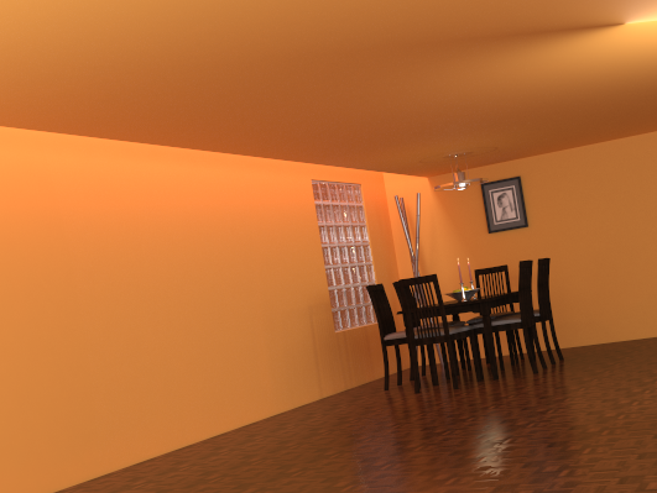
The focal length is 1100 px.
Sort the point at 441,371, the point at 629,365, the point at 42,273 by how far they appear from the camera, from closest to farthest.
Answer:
the point at 42,273
the point at 629,365
the point at 441,371

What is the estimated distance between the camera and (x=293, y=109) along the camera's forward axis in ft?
18.3

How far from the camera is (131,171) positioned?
6.46 metres

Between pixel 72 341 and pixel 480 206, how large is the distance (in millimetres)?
5177

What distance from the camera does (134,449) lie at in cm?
601

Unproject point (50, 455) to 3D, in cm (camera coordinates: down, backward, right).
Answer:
(104, -536, -138)

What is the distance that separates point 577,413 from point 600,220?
4459mm

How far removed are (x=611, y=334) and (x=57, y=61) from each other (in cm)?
678

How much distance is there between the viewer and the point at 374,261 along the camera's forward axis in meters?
9.80

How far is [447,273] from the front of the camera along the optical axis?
10.1 meters

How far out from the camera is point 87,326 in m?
5.81

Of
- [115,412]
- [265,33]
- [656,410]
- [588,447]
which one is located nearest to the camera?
[265,33]

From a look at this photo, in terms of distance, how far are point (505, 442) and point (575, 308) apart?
5095 mm

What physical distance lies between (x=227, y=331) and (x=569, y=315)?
3.75 metres

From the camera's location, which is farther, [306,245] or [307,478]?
[306,245]

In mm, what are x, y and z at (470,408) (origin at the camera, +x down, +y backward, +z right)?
(925, -6264, 809)

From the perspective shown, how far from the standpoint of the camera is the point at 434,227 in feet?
33.4

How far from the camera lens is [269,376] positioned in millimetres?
7619

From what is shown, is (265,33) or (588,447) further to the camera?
(588,447)

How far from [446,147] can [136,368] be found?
10.3 ft

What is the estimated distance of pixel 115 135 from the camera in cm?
547

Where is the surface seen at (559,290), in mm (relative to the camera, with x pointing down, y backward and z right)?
(395, -9729, 2025)

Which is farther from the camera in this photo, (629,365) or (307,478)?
(629,365)
